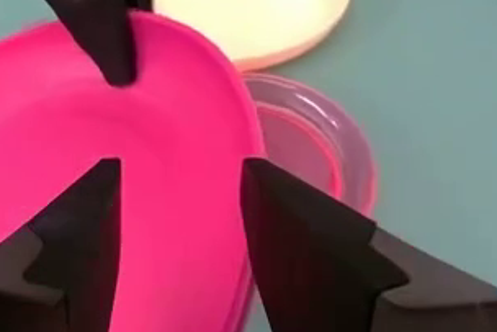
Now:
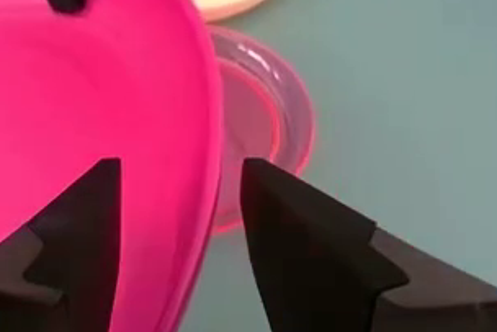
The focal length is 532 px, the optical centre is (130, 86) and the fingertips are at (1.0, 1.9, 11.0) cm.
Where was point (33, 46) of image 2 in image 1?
[90, 114]
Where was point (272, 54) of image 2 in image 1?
[326, 99]
